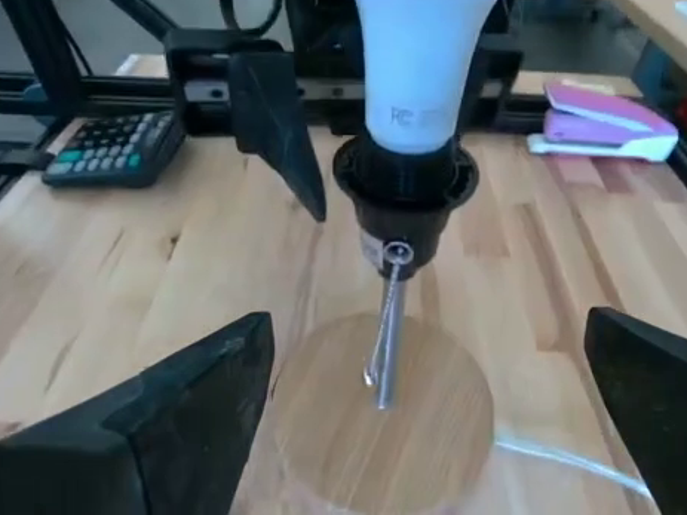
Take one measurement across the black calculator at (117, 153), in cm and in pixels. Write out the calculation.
Physical size ~ 12.4 cm
Endpoints: (50, 162), (178, 146)
Size in pixels = sqrt((178 - 50)**2 + (162 - 146)**2) = 129 px
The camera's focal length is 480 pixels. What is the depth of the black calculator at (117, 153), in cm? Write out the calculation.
Distance = focal length * physical size / size in pixels = 480 * 12.4 / 129 = 46.1 cm
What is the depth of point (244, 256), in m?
0.41
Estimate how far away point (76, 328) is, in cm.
35.4
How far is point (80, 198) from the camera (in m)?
0.46
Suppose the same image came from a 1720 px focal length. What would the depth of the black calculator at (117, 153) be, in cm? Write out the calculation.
Distance = focal length * physical size / size in pixels = 1720 * 12.4 / 129 = 165.3 cm
